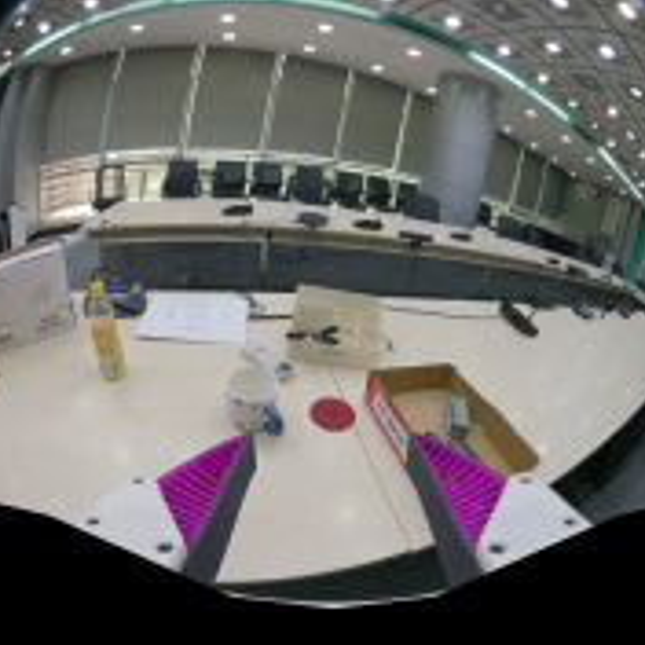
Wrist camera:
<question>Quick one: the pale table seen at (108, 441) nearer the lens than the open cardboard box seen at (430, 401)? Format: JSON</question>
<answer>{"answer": true}</answer>
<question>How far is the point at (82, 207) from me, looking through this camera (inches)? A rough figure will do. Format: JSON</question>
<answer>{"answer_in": 153}</answer>
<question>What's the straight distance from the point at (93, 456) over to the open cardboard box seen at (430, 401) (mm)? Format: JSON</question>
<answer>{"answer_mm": 699}</answer>
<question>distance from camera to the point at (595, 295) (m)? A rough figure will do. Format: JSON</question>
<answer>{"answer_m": 4.18}</answer>
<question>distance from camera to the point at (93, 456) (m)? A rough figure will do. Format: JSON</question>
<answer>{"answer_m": 0.40}</answer>
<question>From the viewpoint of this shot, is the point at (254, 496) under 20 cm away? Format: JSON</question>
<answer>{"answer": false}</answer>
